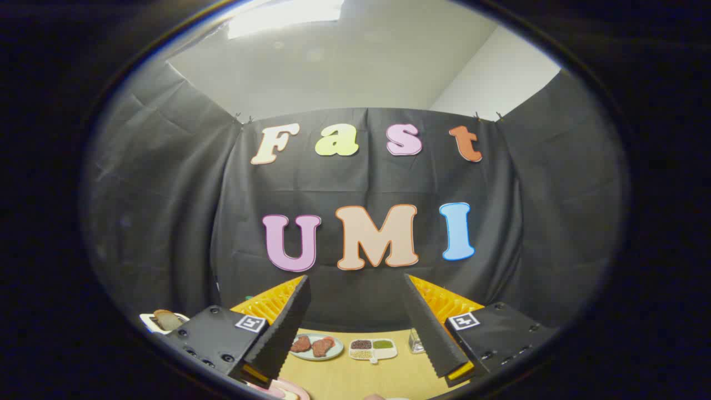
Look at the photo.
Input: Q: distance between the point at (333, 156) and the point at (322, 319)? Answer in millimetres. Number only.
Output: 878
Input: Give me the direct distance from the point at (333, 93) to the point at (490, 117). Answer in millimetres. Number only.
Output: 1582
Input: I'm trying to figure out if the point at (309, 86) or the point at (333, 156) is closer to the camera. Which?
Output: point at (333, 156)
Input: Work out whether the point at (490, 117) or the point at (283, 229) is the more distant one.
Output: point at (490, 117)
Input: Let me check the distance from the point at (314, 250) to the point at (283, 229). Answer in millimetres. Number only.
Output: 185
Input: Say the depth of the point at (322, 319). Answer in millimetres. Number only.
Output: 663
